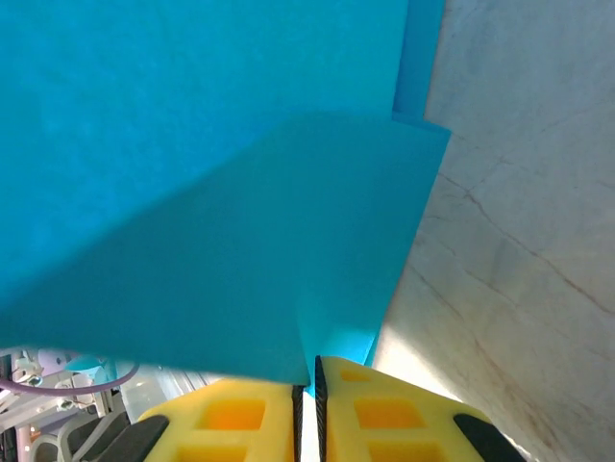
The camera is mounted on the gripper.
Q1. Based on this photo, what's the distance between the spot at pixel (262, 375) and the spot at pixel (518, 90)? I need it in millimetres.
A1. Estimated: 69 mm.

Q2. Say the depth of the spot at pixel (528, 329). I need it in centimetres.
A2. I'd estimate 7.2 cm.

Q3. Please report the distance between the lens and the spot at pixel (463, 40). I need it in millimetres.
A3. The depth is 70 mm.

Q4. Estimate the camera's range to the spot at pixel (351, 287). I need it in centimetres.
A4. About 9.3 cm.

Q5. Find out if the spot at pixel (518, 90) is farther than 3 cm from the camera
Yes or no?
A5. Yes.

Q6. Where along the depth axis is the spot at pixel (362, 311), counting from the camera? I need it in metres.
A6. I'd estimate 0.099 m.

